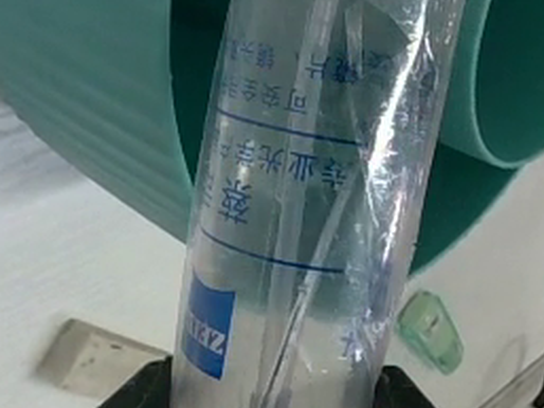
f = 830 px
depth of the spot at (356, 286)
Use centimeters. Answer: 11.5 cm
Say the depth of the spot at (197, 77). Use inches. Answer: 7.0 in
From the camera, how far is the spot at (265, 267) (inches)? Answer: 4.5 in
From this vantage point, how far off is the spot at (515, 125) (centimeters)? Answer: 17.1 cm
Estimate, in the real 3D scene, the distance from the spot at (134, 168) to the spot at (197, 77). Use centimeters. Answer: 3.9 cm
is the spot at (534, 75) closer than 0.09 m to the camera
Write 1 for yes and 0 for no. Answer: 0
